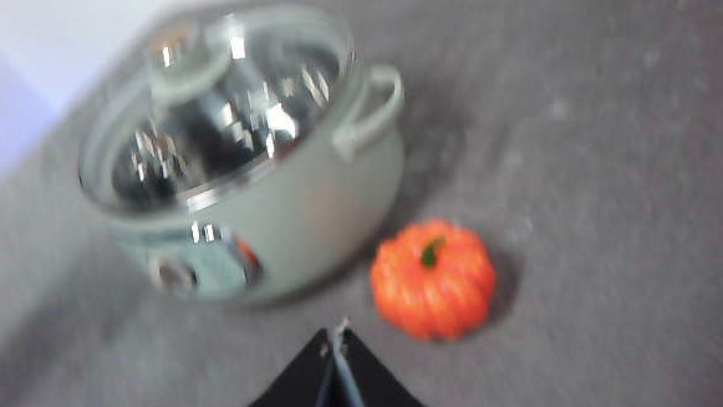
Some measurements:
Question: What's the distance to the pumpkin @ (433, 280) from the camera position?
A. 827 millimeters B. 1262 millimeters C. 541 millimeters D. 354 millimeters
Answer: D.

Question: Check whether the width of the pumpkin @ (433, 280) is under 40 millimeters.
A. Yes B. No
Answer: B.

